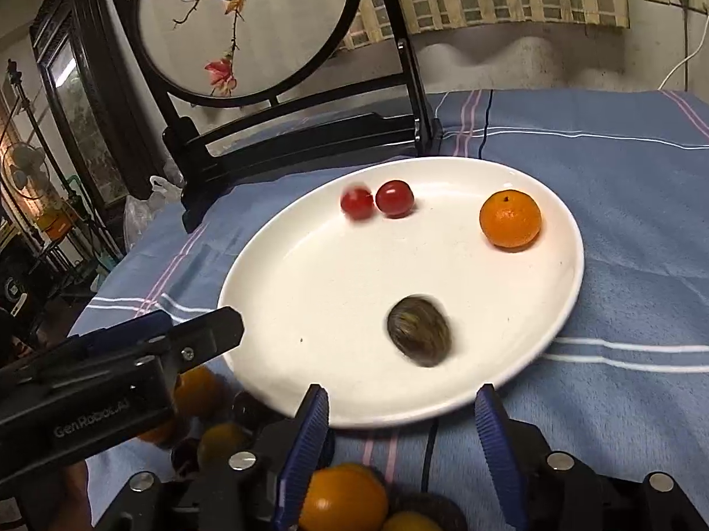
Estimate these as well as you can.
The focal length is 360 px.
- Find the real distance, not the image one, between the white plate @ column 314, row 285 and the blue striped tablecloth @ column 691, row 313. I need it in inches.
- The distance is about 10.8 in.
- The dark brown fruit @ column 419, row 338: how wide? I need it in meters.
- Probably around 0.030 m.
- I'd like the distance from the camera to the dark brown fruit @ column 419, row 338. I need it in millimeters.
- Roughly 181 mm from the viewpoint.
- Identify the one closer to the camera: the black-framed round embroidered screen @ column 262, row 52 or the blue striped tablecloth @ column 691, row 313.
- The blue striped tablecloth is nearer.
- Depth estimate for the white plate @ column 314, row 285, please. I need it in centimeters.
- Maybe 27.2 cm.
